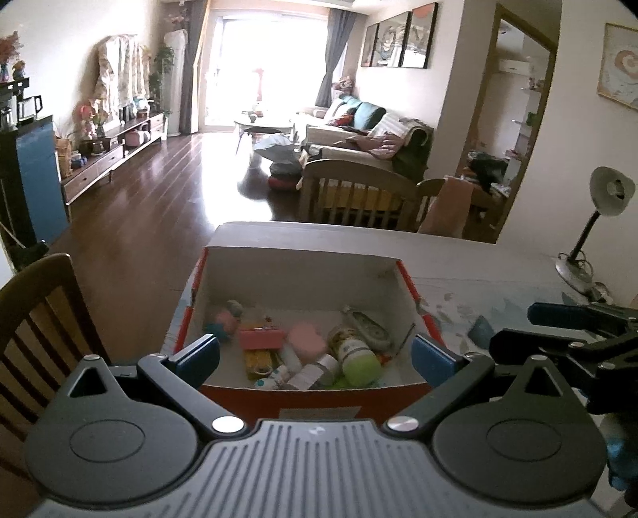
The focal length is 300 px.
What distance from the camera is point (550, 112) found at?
94.2 centimetres

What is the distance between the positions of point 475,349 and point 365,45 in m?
4.64

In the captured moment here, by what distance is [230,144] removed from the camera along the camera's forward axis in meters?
3.90

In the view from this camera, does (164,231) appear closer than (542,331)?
No

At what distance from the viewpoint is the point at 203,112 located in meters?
4.24

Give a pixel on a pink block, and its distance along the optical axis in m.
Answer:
[261,338], 0.349 m

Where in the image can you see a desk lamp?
(598, 214)

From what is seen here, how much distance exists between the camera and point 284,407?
0.829 ft

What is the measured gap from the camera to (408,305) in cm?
38.7

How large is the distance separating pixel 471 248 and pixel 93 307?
1.74 metres

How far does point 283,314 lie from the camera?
452mm

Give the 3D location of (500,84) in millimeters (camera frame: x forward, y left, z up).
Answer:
(3585, -3045, 3021)

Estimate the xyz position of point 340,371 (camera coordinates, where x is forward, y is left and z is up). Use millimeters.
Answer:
(355, -29, -131)

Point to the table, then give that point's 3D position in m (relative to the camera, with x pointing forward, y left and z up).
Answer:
(478, 255), at (0.725, -0.436, 0.030)

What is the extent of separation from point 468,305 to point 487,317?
50 millimetres

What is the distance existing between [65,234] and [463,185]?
2.63m

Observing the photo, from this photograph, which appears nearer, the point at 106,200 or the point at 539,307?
the point at 539,307

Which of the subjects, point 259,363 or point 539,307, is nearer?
point 539,307

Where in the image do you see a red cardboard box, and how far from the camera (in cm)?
(319, 393), 24.1 cm

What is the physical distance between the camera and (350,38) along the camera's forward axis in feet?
12.20

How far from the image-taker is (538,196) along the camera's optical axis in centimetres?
110.7

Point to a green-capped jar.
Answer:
[359,365]

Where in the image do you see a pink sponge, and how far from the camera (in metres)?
(304, 342), 0.388 metres
